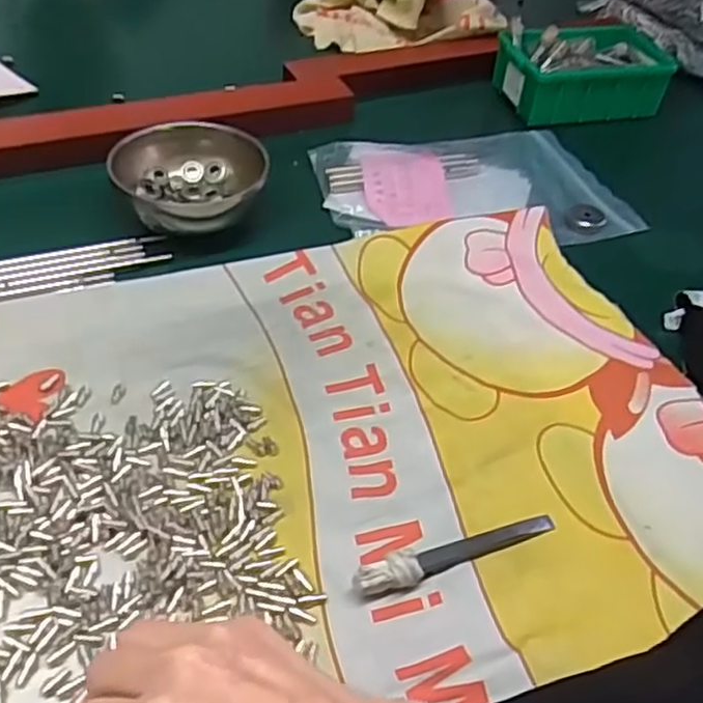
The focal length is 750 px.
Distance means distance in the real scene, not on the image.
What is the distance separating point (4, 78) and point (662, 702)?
0.69m

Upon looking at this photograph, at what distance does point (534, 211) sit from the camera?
1.786 feet

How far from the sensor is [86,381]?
431mm

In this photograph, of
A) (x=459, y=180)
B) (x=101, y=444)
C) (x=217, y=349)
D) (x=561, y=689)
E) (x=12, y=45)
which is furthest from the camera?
(x=12, y=45)

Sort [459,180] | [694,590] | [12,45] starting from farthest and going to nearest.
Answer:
[12,45]
[459,180]
[694,590]

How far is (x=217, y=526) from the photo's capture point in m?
0.36

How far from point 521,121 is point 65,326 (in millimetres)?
442

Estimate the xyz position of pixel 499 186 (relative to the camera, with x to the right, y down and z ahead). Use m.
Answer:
(0.119, -0.133, 0.605)

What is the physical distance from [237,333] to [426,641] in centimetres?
21.9

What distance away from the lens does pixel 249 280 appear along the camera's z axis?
1.627 ft

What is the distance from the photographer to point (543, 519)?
1.231ft

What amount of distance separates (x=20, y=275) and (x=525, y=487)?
34.3 cm

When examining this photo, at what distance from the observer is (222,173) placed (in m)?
0.56

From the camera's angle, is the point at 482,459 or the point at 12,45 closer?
the point at 482,459

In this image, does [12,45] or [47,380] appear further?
[12,45]

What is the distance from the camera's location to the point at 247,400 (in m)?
0.42

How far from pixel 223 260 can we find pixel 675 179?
19.95 inches

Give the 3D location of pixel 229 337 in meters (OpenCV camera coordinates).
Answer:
(-0.075, -0.009, 0.463)

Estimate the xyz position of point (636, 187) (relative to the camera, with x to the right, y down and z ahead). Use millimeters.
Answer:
(296, -171, 782)

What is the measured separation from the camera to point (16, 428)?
400 millimetres

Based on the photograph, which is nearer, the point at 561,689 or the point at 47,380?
the point at 561,689

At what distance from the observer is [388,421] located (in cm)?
42.5

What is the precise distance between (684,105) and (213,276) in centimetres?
54.8
